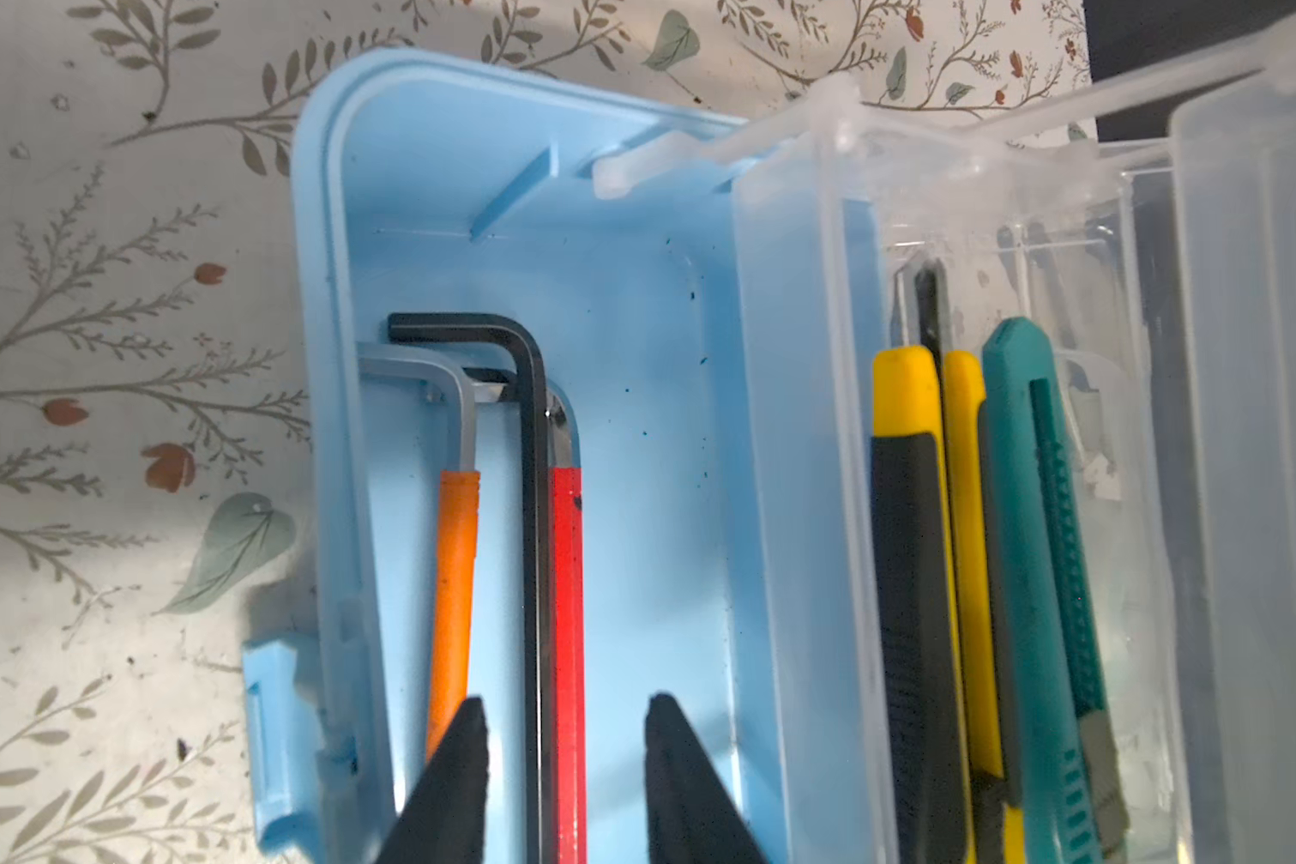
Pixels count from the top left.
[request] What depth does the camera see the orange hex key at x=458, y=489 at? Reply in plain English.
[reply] The orange hex key at x=458, y=489 sits about 0.162 m away.
